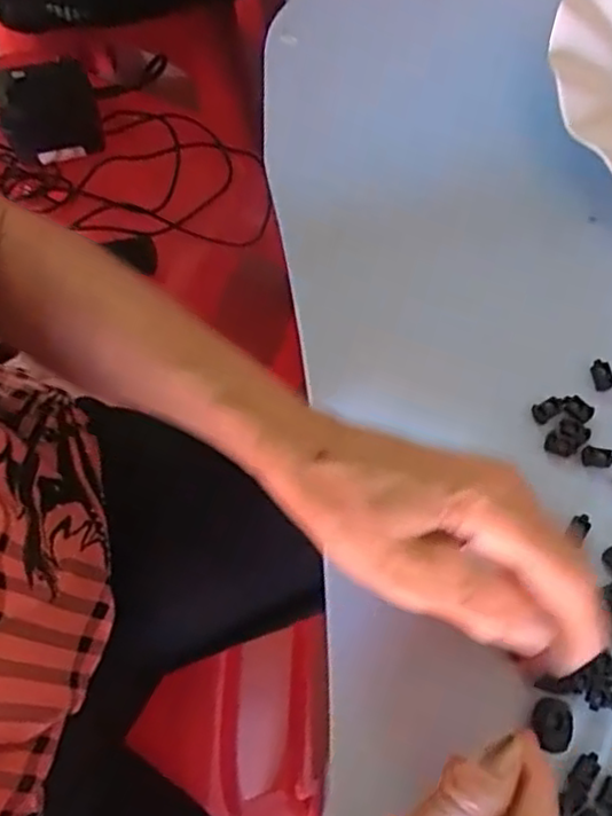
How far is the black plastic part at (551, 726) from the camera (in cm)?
31.8
